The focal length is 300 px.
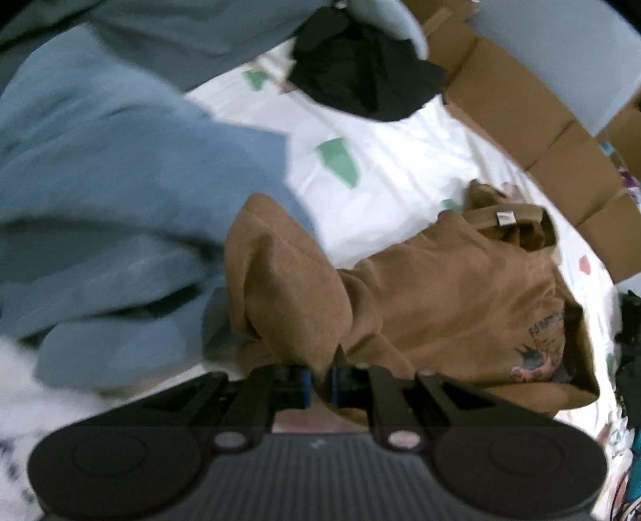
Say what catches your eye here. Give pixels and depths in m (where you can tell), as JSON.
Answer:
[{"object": "bed sheet", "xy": [401, 168], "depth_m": 0.381}, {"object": "brown shirt", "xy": [448, 287]}]

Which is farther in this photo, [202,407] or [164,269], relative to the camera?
[164,269]

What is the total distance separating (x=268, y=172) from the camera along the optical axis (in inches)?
8.89

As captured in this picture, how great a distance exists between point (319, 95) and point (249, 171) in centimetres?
26.4

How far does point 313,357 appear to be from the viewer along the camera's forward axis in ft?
0.381

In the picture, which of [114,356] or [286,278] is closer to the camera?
[286,278]

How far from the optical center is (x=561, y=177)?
555 millimetres

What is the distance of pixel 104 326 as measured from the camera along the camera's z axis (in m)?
0.147

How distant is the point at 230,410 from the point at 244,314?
59 mm

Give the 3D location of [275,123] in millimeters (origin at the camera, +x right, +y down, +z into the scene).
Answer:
(-57, -200, 349)

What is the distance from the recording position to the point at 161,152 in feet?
0.518

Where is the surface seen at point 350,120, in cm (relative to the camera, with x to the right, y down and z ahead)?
(4.4, -22.5, 38.5)

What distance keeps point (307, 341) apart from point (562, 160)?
814 mm

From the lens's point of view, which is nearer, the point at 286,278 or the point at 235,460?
the point at 235,460

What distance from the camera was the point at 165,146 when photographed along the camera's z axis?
16.0cm

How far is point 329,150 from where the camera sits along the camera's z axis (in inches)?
13.79

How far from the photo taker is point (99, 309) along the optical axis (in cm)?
14.2

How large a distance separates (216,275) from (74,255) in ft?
0.337
